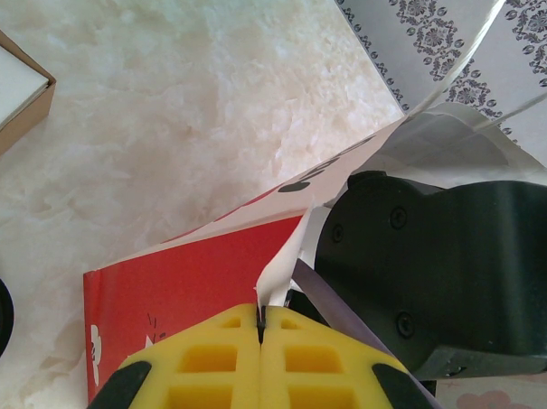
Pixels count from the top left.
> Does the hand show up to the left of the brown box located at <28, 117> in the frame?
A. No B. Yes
A
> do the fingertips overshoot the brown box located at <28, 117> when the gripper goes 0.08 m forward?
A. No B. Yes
A
